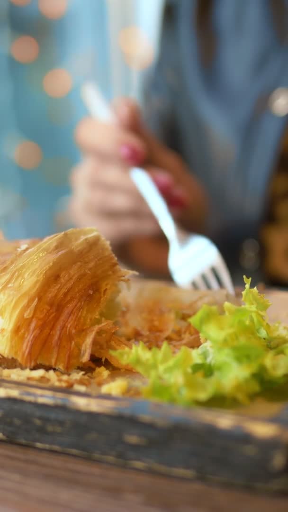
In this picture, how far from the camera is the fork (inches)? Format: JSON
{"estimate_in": 19.0}
